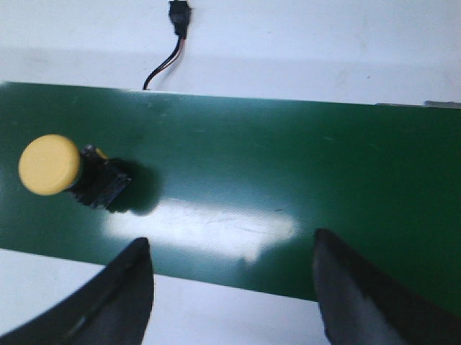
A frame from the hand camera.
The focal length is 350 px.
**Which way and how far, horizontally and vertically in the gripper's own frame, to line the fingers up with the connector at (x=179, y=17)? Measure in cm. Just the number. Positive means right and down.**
-5.2, -8.5

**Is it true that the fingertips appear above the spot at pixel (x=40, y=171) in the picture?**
no

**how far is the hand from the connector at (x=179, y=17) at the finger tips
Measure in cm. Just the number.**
31.8

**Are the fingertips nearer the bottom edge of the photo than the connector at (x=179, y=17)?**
yes

